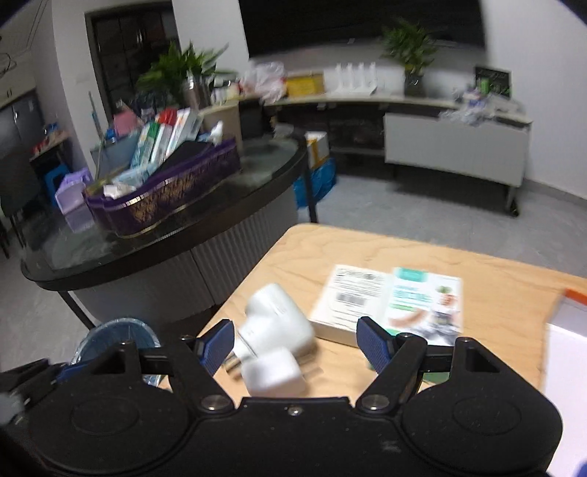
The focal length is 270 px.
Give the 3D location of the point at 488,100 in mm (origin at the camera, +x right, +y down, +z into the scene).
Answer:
(887, -723, 868)

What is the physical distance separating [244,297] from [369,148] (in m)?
1.159

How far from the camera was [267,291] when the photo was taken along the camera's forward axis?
8.76 inches

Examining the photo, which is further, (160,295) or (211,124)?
(211,124)

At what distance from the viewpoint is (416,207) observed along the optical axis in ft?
3.658

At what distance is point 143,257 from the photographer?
0.315m

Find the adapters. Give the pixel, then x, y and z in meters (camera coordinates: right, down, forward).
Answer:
[273,330], at (-0.017, 0.056, 0.204)

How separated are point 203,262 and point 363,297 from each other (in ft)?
0.978

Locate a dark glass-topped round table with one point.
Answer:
(146, 253)

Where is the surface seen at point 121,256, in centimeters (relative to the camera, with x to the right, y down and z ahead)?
(-22.2, -0.1, 30.0)

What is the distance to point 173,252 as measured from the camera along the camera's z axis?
33.6 centimetres

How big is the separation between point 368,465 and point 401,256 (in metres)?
0.304

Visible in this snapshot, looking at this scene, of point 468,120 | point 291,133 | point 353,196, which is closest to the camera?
point 291,133

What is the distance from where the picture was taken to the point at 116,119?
43.7 cm

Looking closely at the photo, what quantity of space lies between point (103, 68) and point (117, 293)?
3.178 m

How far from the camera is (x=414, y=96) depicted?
1023 millimetres

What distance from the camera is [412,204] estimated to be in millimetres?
1133

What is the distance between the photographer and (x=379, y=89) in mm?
1250

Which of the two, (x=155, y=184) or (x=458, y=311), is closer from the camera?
(x=458, y=311)

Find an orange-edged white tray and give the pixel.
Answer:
(566,316)
